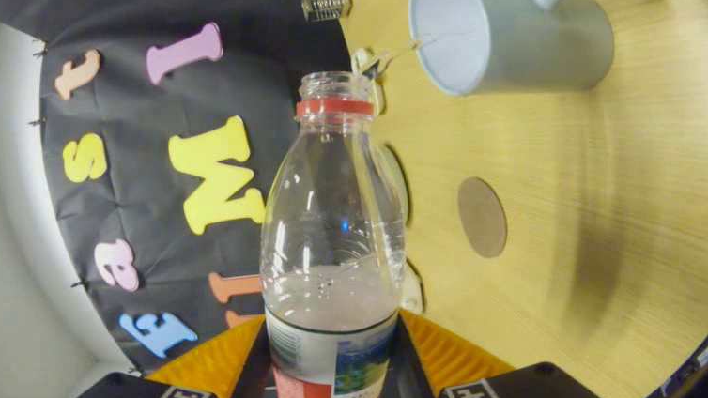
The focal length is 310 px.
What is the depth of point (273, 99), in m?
0.869
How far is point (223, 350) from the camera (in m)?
0.103
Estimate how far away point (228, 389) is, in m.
0.078
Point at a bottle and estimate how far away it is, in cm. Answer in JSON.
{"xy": [332, 240], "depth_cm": 10.3}
